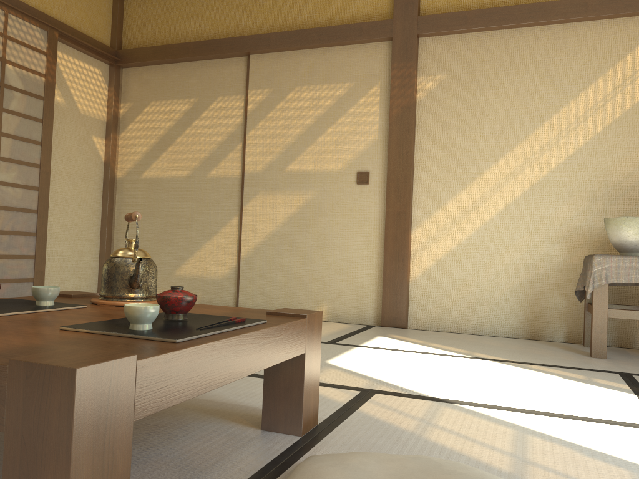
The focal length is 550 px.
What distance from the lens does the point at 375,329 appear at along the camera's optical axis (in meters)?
4.02

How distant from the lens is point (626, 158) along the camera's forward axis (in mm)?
3719

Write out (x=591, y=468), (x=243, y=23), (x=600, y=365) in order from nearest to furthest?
(x=591, y=468)
(x=600, y=365)
(x=243, y=23)

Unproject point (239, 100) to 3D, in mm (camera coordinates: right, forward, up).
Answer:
(-699, 4827, 1217)

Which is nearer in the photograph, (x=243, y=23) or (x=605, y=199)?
(x=605, y=199)

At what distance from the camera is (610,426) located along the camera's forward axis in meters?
1.82

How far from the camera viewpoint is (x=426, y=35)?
165 inches

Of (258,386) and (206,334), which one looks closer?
(206,334)

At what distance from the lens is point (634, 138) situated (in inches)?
146

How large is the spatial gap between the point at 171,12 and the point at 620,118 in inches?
152

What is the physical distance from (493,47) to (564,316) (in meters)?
1.99

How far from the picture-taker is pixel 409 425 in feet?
5.71

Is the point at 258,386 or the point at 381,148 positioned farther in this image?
the point at 381,148

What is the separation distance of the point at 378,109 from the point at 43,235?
286cm

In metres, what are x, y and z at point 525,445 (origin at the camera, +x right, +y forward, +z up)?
(0.60, 1.60, -0.59)

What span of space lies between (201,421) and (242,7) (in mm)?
4072

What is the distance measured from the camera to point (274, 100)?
468 cm

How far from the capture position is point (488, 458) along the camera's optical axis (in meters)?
1.47

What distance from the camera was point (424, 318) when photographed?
164 inches

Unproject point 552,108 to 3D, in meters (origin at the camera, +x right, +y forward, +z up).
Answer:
(1.64, 3.90, 0.92)

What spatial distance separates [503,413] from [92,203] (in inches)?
168

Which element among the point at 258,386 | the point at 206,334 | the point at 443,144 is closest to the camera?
the point at 206,334

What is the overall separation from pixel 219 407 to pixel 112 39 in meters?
4.47
